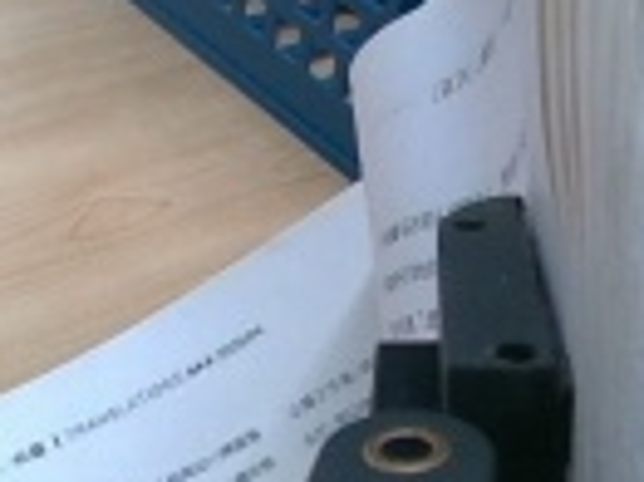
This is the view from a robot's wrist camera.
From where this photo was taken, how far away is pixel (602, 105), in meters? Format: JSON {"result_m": 0.078}
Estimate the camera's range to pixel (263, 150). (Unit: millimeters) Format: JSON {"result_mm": 351}
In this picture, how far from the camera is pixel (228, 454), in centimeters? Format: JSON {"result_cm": 23.1}
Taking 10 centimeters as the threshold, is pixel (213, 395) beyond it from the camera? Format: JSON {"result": true}
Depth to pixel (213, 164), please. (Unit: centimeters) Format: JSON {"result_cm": 34.1}
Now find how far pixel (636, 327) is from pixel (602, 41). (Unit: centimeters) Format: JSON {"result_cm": 2.1}
